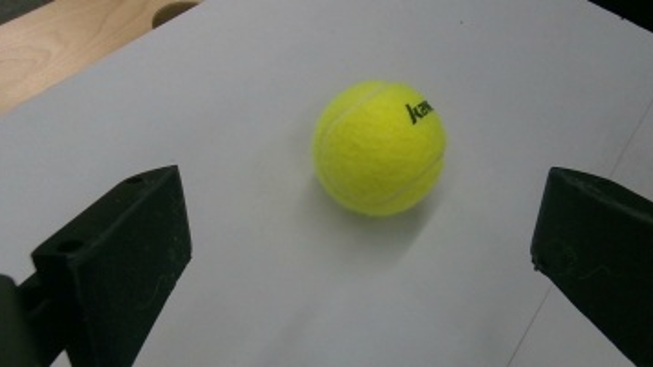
Query: Does the tennis ball at x=380, y=138 fit in 100 mm of space side to side? Yes or no?
Result: Yes.
Query: How far does the tennis ball at x=380, y=138 lie from the point of view of this shot?
Result: 172 mm.
